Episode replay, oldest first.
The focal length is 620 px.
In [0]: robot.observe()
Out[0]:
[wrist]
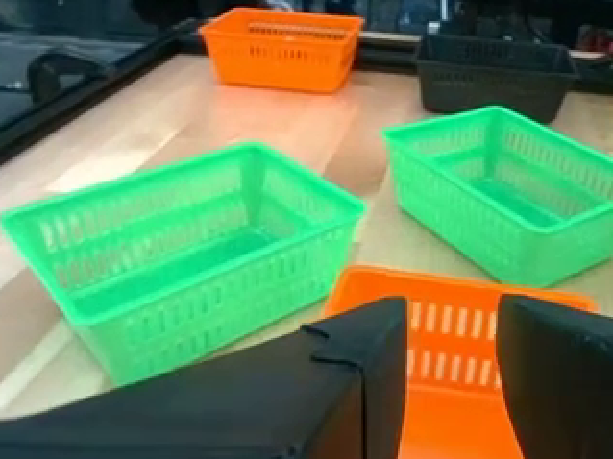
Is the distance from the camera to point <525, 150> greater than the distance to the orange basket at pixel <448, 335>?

yes

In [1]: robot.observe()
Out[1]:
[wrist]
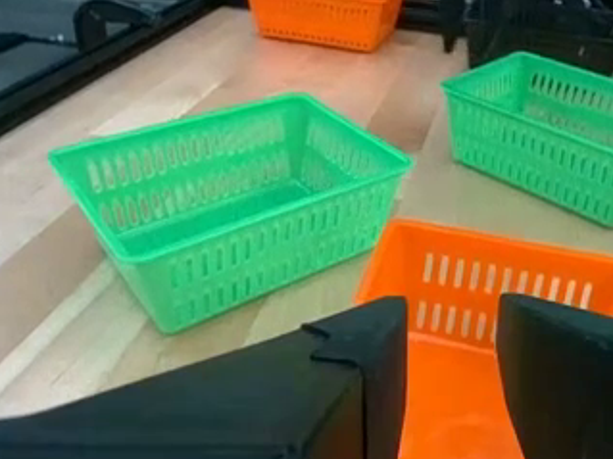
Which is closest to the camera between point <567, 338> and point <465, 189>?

point <567, 338>

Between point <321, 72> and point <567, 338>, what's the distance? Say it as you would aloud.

twenty-two inches

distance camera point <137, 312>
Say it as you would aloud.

thirteen inches

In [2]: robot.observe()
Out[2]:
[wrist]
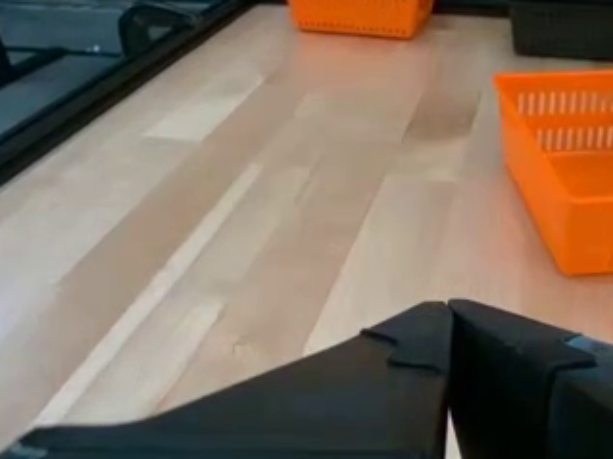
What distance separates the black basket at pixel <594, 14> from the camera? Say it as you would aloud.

twenty-one inches

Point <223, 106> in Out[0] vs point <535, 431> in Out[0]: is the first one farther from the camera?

yes

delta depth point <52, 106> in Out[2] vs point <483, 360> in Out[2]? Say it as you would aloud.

seventeen inches

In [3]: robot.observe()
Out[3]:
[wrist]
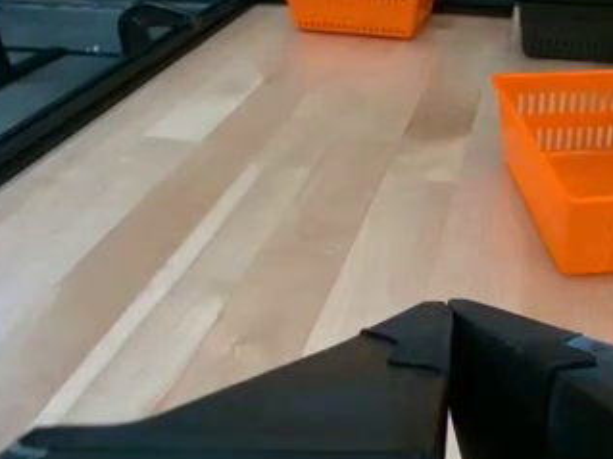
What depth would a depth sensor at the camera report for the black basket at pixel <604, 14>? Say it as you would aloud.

twenty-one inches

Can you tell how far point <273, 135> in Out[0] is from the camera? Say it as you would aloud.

twenty-three inches

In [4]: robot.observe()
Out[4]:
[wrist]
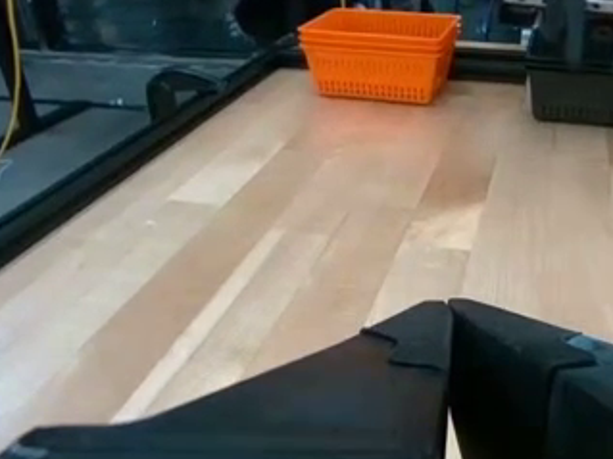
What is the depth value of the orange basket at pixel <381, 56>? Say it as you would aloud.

twenty-six inches

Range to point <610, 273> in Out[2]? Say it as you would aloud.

twelve inches

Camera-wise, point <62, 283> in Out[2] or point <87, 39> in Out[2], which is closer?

point <62, 283> in Out[2]

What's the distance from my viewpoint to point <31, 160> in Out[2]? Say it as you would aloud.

eighteen inches

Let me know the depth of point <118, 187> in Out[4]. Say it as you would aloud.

twenty-one inches

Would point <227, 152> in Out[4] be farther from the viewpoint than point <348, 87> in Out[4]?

no

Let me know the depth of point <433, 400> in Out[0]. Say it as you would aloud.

twelve inches

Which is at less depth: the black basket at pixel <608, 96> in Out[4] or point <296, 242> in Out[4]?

point <296, 242> in Out[4]

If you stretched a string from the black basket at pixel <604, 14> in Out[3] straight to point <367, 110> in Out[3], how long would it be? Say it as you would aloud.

nine inches

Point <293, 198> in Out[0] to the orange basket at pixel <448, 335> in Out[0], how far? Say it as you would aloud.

six inches

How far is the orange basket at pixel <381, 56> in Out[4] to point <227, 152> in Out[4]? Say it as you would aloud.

eight inches

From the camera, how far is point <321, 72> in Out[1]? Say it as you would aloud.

twenty-four inches

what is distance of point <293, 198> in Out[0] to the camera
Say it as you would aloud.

fifteen inches

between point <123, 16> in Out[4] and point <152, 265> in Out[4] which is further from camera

point <123, 16> in Out[4]

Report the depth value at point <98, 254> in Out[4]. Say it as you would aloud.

seventeen inches

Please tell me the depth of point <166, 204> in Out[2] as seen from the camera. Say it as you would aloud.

sixteen inches

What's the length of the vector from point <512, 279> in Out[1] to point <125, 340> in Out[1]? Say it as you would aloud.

seven inches

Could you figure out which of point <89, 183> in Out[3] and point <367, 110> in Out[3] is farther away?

point <367, 110> in Out[3]

